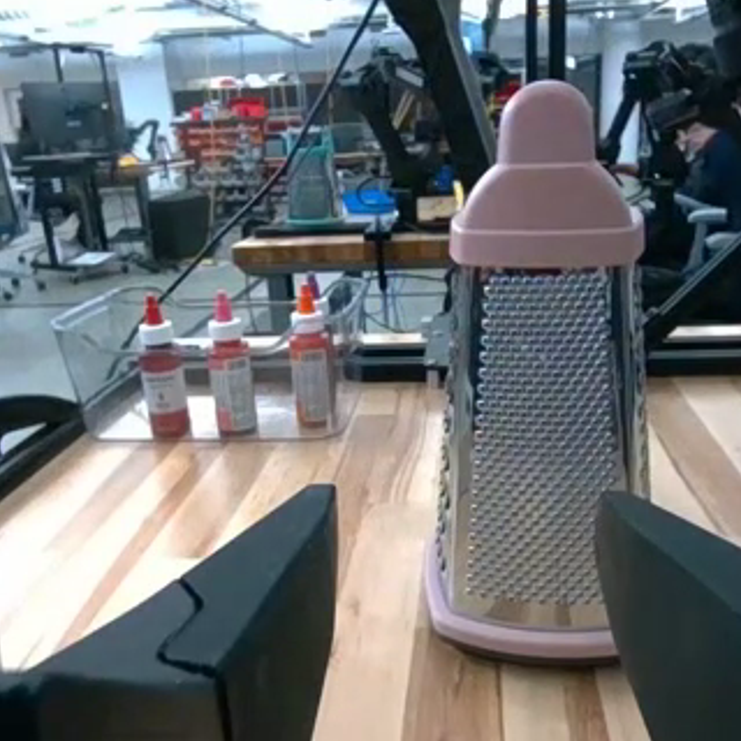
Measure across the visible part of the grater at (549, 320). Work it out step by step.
Physical size ~ 25.4 cm
Endpoints: (526, 661), (566, 84)
Size in pixels = sqrt((566 - 526)**2 + (661 - 84)**2) = 578 px
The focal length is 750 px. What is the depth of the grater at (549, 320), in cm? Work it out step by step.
Distance = focal length * physical size / size in pixels = 750 * 25.4 / 578 = 33.0 cm
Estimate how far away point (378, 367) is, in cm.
77.9
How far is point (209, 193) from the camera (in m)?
4.229
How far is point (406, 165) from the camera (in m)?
2.088
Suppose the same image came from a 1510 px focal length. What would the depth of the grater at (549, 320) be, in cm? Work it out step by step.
Distance = focal length * physical size / size in pixels = 1510 * 25.4 / 578 = 66.4 cm
